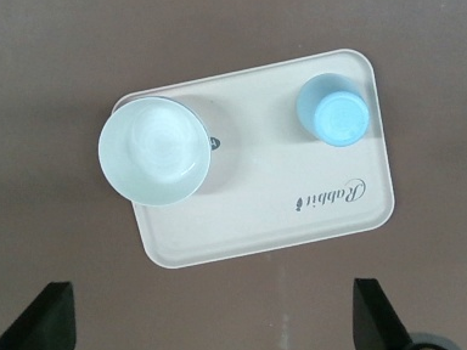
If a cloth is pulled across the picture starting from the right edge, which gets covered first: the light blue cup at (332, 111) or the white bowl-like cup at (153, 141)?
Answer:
The light blue cup
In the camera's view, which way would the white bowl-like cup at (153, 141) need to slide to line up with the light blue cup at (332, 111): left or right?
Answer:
Right
